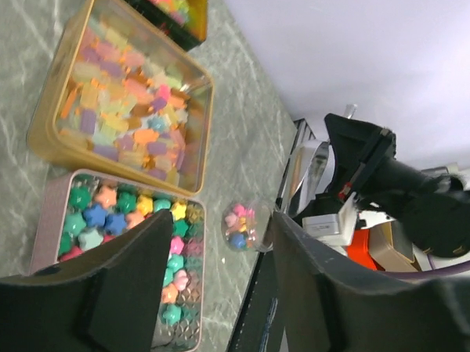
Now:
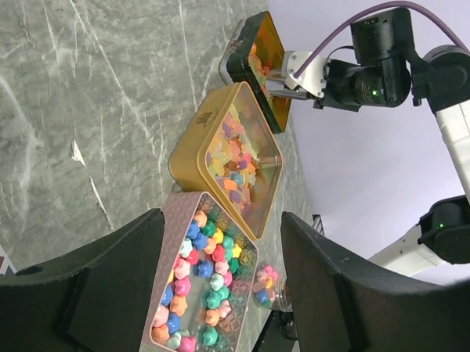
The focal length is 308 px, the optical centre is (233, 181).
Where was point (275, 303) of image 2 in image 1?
[257, 242]
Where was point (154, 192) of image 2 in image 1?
[17, 191]
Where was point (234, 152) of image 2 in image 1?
[138, 92]
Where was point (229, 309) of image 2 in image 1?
[186, 279]
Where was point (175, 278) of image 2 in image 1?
hidden
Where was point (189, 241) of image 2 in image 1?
[93, 231]
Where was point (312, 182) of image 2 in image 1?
[284, 84]
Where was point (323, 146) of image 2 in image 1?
[283, 36]
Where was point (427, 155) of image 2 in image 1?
[412, 4]
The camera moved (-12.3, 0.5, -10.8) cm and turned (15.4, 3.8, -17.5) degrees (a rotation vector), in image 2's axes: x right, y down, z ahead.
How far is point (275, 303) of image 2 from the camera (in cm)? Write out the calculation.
Match in image 1: (257, 242)
Lens distortion: small
With the camera's turn undone = (257, 242) rotated by (-15.4, -3.8, 17.5) degrees = (203, 336)
Parallax in x = 203 - 275 = -72 px
Pixels from centre = 203 - 233 = -30 px
Depth = (focal length · move right - pixels from centre · move ahead) / parallax = (308 · (-12.3) - (-30) · (-10.8)) / (-72) = (-3788.4 - 324) / (-72) = -4112.4 / (-72) = 57.1 cm
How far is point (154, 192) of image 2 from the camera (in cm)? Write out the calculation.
Match in image 1: (17, 191)
Lens distortion: small
With the camera's turn undone = (17, 191) rotated by (-15.4, -3.8, 17.5) degrees = (-24, 203)
Parallax in x = -24 - 154 = -178 px
Pixels from centre = -24 - 233 = -257 px
Depth = (focal length · move right - pixels from centre · move ahead) / parallax = (308 · (-12.3) - (-257) · (-10.8)) / (-178) = (-3788.4 - 2775.6) / (-178) = -6564 / (-178) = 36.9 cm
